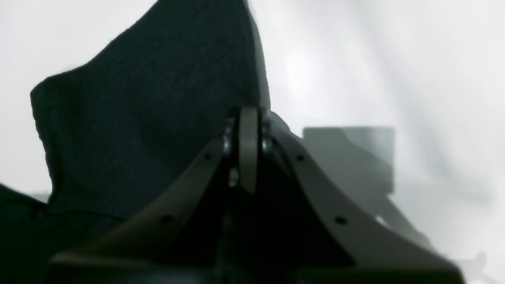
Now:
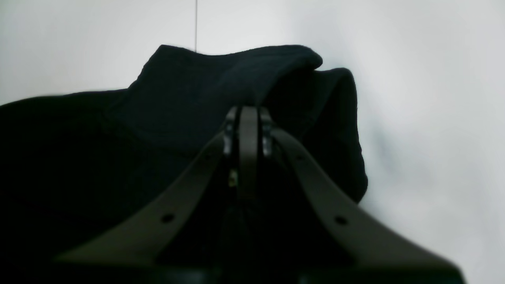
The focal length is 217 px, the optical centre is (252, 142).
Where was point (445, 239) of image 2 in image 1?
out of view
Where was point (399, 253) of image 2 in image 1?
on the gripper
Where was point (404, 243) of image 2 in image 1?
on the gripper
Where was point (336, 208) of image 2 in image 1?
on the gripper
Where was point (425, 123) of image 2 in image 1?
out of view
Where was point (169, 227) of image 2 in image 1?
on the gripper
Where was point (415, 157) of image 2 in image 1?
out of view
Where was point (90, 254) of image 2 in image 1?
on the gripper
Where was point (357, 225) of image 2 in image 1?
on the gripper
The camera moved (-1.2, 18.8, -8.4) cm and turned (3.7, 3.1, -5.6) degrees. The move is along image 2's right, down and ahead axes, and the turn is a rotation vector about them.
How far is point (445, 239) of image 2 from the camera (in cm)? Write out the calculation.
In image 1: out of view, so can't triangulate
Depth: about 21.1 cm
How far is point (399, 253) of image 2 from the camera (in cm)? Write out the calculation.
In image 1: it moves with the camera, so can't triangulate
Depth: about 4.8 cm
